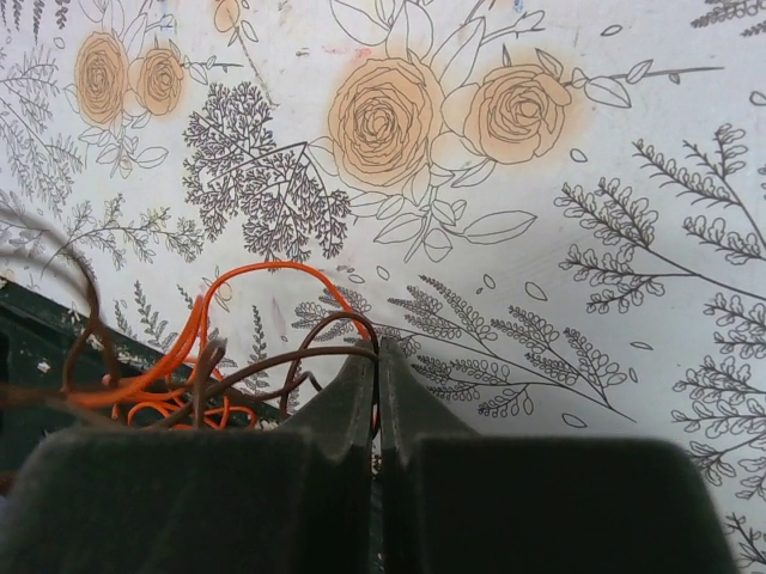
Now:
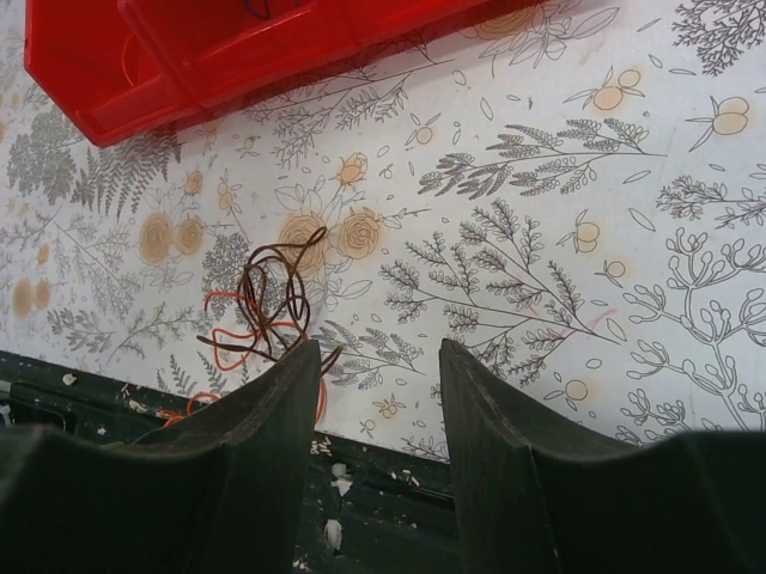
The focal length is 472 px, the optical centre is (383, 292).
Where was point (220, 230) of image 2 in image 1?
[216, 73]
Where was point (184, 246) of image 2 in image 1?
[151, 99]
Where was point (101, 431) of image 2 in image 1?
[42, 366]
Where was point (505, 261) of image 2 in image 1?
out of view
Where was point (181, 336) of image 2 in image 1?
[150, 255]
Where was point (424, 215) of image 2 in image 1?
[700, 83]
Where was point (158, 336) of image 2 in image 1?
[114, 249]
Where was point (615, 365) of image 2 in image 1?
out of view
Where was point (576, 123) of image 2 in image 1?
out of view
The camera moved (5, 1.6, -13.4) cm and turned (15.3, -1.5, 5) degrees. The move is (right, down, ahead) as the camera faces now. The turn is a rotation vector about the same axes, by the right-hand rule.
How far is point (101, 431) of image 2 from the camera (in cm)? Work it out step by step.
Match in image 1: (42, 366)
Lens distortion: small
Corrected for the turn = (42, 366) rotated by (-15.3, 1.5, -5) degrees = (45, 534)
Parallax in y = 534 - 431 = 103 px
Pixels from centre = 534 - 292 = 242 px
Depth = (focal length * move down - pixels from centre * move ahead) / parallax = (472 * 1.6 - 242 * (-13.4)) / 103 = (755.2 - (-3242.8)) / 103 = 3998 / 103 = 38.8 cm
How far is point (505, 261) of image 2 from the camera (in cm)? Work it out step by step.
Match in image 1: out of view, so can't triangulate
Depth by eye: about 22.4 cm
